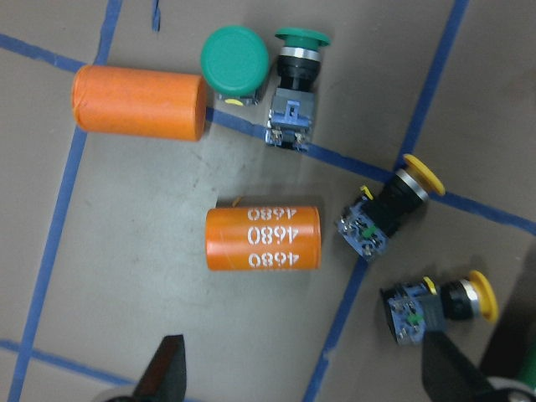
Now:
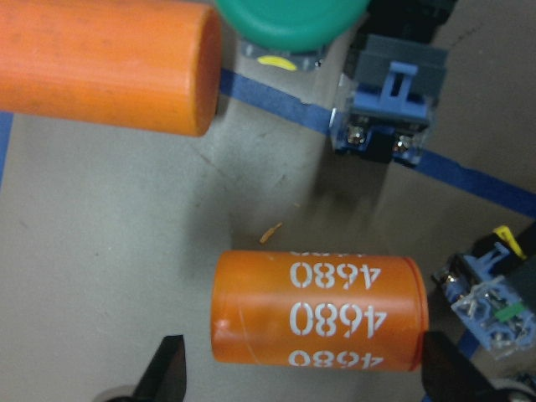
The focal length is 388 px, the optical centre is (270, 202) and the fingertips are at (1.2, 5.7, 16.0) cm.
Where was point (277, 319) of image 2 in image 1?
[241, 237]
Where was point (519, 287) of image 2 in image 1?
[371, 216]
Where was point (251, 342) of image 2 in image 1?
[228, 251]
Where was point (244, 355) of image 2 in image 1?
[224, 262]
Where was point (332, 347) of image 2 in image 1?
[271, 250]
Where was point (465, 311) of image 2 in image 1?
[346, 233]
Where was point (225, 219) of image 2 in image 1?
[211, 193]
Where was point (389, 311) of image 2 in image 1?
[300, 229]
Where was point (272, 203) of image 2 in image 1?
[238, 182]
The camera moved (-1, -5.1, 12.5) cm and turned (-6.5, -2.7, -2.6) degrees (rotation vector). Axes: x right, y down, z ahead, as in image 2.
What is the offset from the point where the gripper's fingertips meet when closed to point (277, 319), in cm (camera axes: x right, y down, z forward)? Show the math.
In image 1: (241, 237)
Lens distortion: small
With the camera's turn undone = (241, 237) rotated by (6.5, 2.7, 2.6) degrees = (259, 192)
Parallax in y = 192 - 319 = -127 px
Pixels from centre = 192 - 202 = -10 px
Depth = (focal length * move down - pixels from centre * move ahead) / parallax = (388 * (-5.1) - (-10) * 12.5) / (-127) = (-1978.8 - (-125)) / (-127) = -1853.8 / (-127) = 14.6 cm
Right of the camera = (x - centre x) * depth / focal length = (277 - 270) * 14.6 / 388 = 0.3 cm
Down from the camera = (y - centre y) * depth / focal length = (319 - 202) * 14.6 / 388 = 4.4 cm
From the fingertips = (right, down, depth) - fingertips = (0.3, 4.4, 14.6) - (1.2, 5.7, 16.0) = (-0.9, -1.3, -1.4) cm
Would closing now pinch that exact spot? maybe
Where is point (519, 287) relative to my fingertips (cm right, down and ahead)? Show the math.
In image 1: (371, 216)
Lens distortion: small
With the camera's turn undone = (371, 216) rotated by (6.5, 2.7, 2.6) degrees = (391, 177)
Parallax in x = 391 - 519 = -128 px
Pixels from centre = 391 - 270 = 121 px
Depth = (focal length * move right - pixels from centre * move ahead) / parallax = (388 * (-1) - 121 * 12.5) / (-128) = (-388 - 1512.5) / (-128) = -1900.5 / (-128) = 14.8 cm
Right of the camera = (x - centre x) * depth / focal length = (519 - 270) * 14.8 / 388 = 9.5 cm
Down from the camera = (y - centre y) * depth / focal length = (287 - 202) * 14.8 / 388 = 3.2 cm
From the fingertips = (right, down, depth) - fingertips = (9.5, 3.2, 14.8) - (1.2, 5.7, 16.0) = (8.3, -2.5, -1.2) cm
Would closing now pinch that exact spot? no
